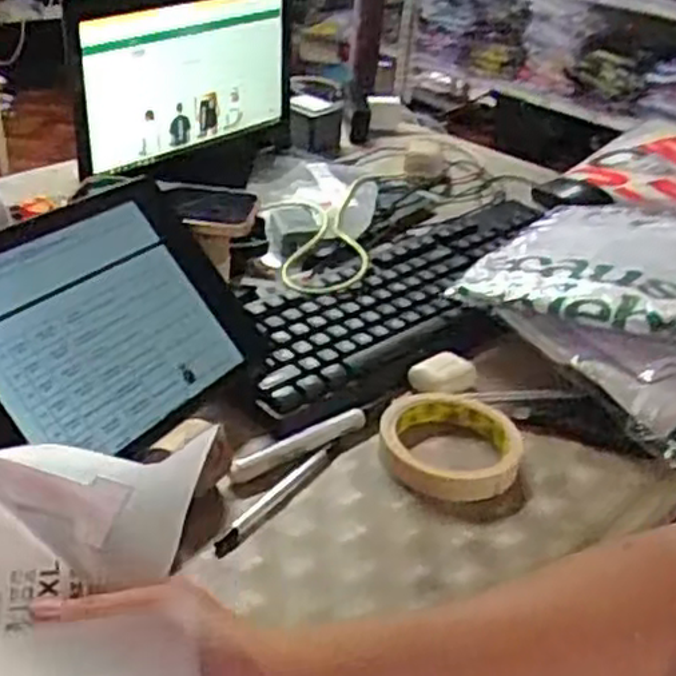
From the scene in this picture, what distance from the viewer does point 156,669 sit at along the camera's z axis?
14.26 inches

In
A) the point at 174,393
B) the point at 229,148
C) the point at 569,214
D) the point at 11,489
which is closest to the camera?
the point at 11,489

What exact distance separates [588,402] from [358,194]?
387mm

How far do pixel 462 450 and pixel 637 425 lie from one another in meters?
0.121

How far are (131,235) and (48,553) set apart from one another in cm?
27.9

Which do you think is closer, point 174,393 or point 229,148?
point 174,393

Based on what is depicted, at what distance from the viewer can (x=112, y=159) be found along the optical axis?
91.9 cm

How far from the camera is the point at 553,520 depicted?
594 mm

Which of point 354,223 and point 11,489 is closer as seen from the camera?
point 11,489

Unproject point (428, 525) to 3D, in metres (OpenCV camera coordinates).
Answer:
(0.056, 0.118, 0.572)

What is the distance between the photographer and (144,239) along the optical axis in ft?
2.067

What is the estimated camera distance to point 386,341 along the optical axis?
28.32 inches

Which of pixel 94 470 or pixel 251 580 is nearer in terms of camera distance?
pixel 94 470

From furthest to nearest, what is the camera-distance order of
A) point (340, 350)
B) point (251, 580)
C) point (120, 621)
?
point (340, 350), point (251, 580), point (120, 621)

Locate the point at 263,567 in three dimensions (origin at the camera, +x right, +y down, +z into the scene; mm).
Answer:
(-44, 133, 524)

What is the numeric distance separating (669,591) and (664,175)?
1.083 metres

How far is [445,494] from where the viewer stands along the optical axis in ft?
1.981

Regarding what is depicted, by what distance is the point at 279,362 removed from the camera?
67.4cm

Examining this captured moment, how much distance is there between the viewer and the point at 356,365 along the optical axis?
2.263 ft

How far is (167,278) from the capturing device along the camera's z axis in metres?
0.630

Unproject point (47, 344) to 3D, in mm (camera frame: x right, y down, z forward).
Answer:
(-177, 4, 530)

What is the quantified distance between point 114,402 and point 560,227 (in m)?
0.489

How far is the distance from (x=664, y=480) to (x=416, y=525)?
0.642 ft
